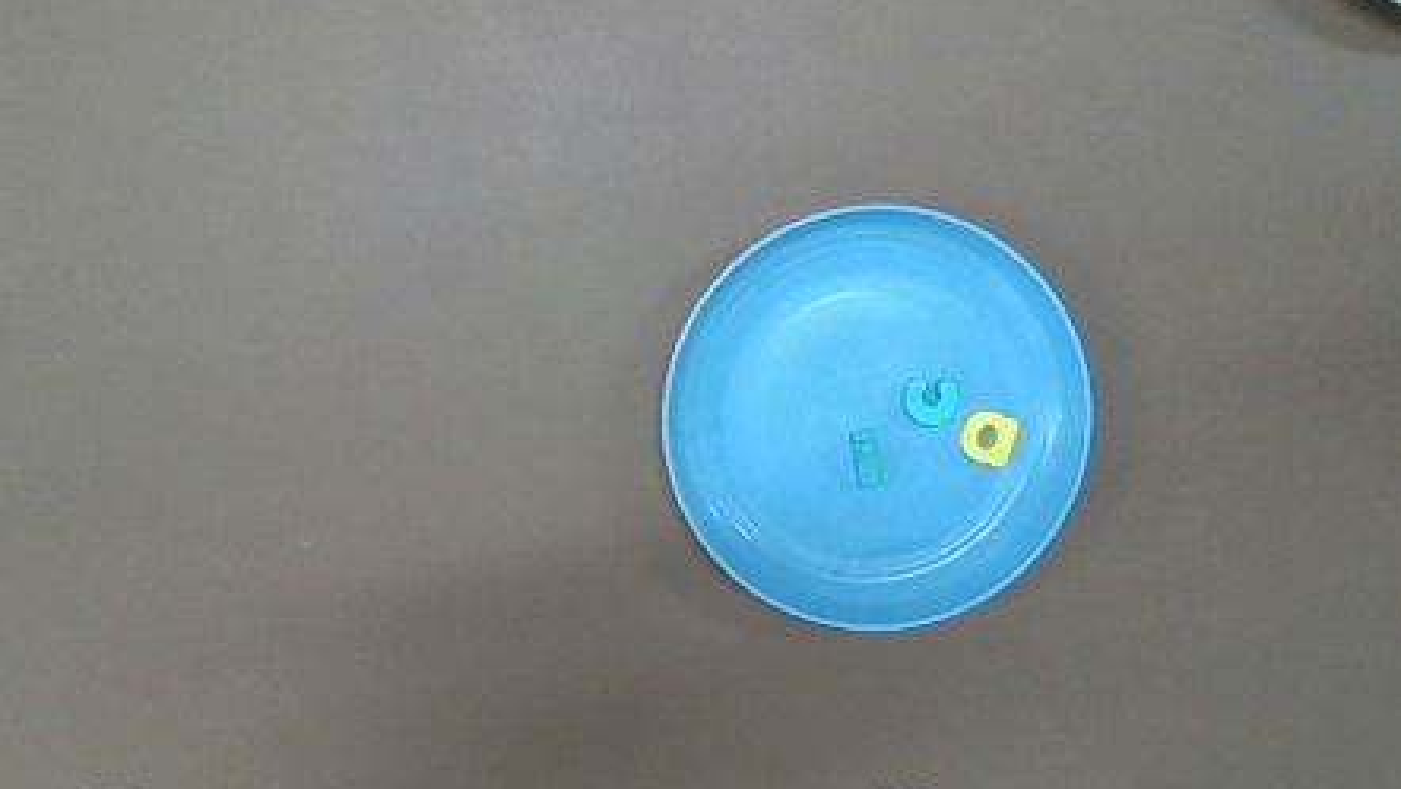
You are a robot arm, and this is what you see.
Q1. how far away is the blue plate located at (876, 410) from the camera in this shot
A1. The distance from the camera to the blue plate located at (876, 410) is 58 centimeters.

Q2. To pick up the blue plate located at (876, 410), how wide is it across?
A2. The width across the blue plate located at (876, 410) works out to 20 centimeters.

